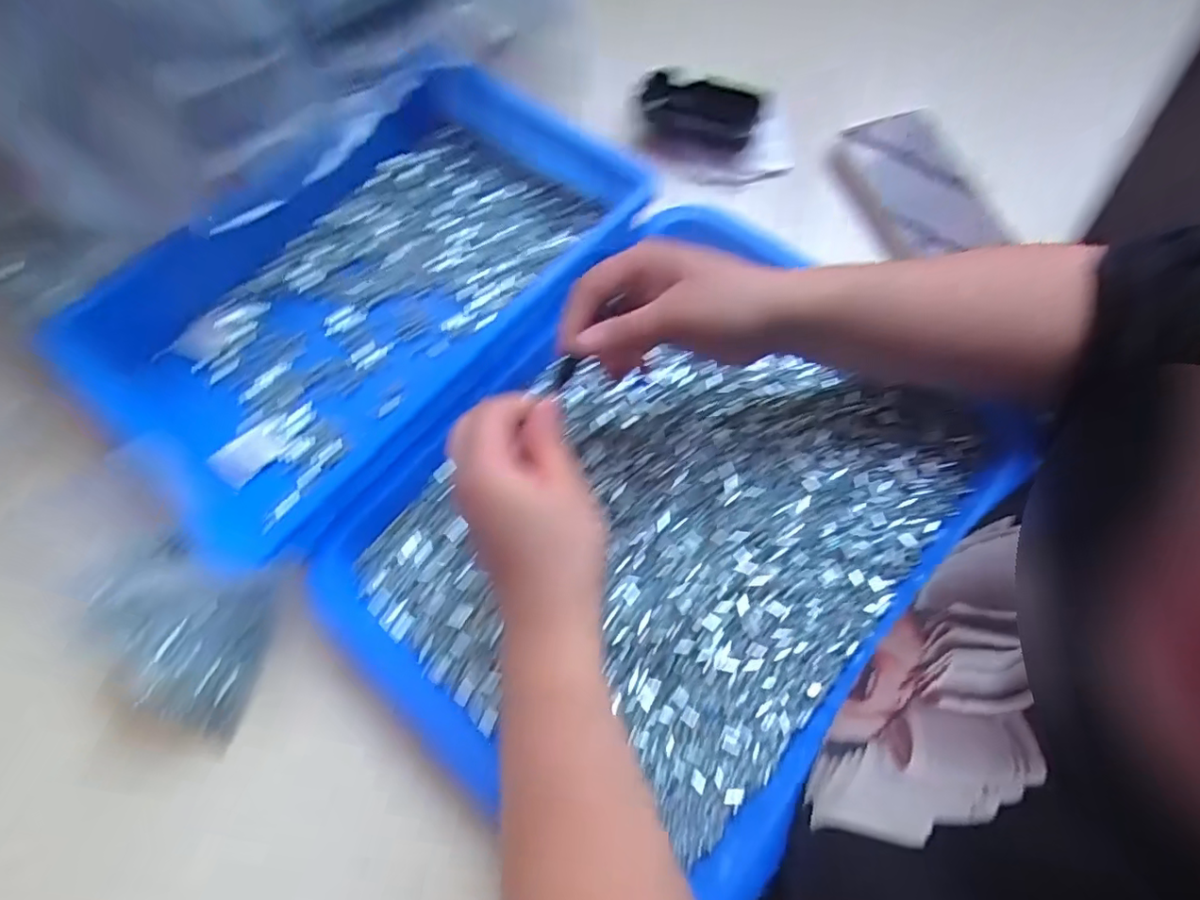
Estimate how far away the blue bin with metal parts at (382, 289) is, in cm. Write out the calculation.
Opposite edges: (179, 518), (641, 164)
Physical size ~ 42.4 cm
Size in the image = sqrt((641 - 179)**2 + (518 - 164)**2) = 582 px
Focal length ~ 560 px
Distance = focal length * physical size / size in the image = 560 * 42.4 / 582 = 40.8 cm
